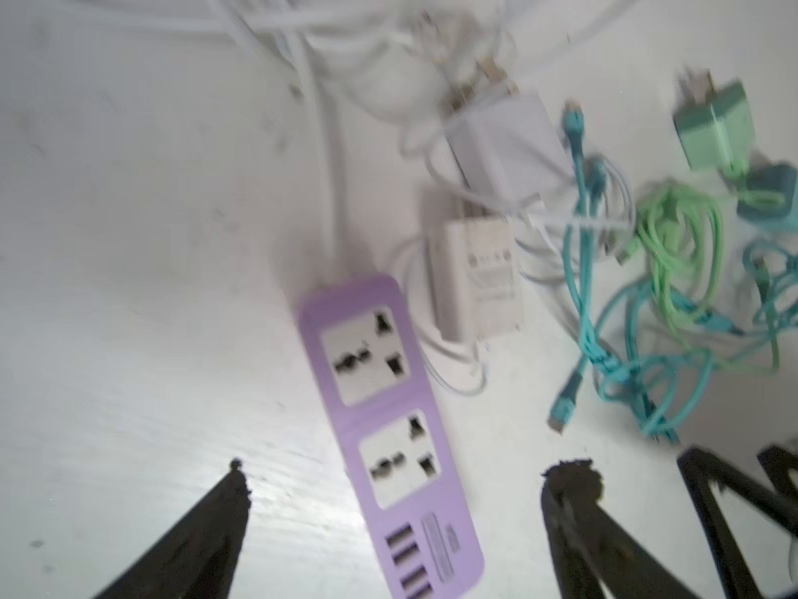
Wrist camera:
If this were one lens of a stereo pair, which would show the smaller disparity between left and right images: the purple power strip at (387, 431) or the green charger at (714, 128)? the green charger
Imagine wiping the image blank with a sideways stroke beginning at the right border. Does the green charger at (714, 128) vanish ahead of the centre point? yes
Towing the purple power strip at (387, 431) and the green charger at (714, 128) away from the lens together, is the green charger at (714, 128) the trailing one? no
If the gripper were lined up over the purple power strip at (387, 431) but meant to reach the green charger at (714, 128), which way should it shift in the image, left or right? right
